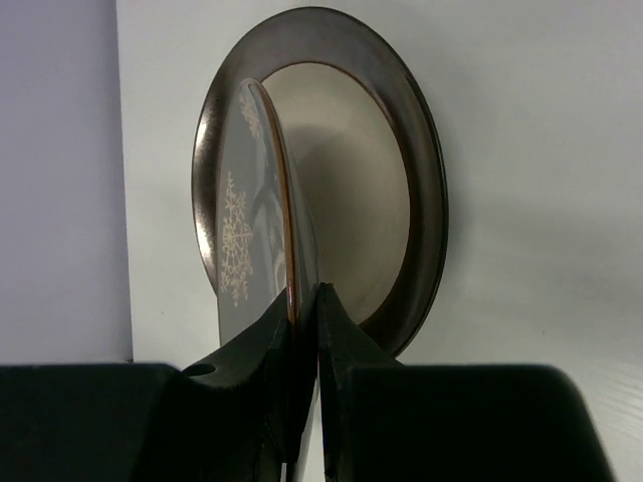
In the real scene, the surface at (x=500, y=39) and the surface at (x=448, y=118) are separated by 42 millimeters, point to point.
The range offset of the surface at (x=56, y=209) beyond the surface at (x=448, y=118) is 273 millimeters.
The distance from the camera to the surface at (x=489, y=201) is 195 millimeters.
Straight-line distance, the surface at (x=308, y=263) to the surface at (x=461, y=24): 149 millimeters.
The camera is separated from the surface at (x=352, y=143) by 233 millimeters.
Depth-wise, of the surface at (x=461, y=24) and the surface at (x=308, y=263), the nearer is the surface at (x=308, y=263).
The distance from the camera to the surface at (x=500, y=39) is 184 millimeters.
